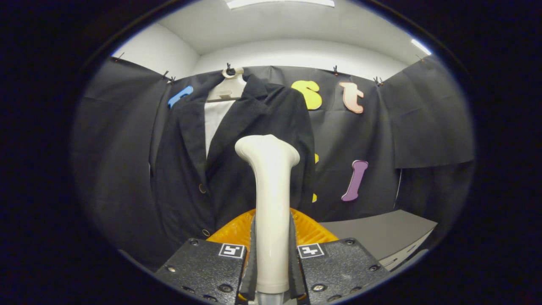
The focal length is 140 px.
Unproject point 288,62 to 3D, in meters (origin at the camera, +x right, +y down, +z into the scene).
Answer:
(0.120, -0.962, 0.943)

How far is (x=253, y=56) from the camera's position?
1.097 m

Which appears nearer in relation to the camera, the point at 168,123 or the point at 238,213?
the point at 238,213

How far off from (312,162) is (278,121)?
126mm

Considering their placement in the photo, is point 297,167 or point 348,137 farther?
point 348,137

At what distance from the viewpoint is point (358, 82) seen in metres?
0.771

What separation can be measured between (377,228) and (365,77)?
1.271 metres

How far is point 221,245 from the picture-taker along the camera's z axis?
0.203ft

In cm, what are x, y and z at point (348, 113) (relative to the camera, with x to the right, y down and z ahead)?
(46.6, -32.1, 74.9)

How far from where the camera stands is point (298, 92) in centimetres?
33.7

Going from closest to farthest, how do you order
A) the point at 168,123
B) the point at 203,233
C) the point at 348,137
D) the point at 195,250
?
1. the point at 195,250
2. the point at 203,233
3. the point at 168,123
4. the point at 348,137

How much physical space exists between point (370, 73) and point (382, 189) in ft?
3.830

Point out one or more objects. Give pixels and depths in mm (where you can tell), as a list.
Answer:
- white hanger (228, 87)
- grey tabletop (380, 233)
- white garment steamer (271, 199)
- black jacket (237, 169): 271 mm

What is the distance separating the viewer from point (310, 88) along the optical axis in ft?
2.565

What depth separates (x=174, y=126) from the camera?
297 mm

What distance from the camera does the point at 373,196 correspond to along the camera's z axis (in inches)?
29.13

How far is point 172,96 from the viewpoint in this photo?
0.824m

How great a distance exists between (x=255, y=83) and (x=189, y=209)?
396 mm
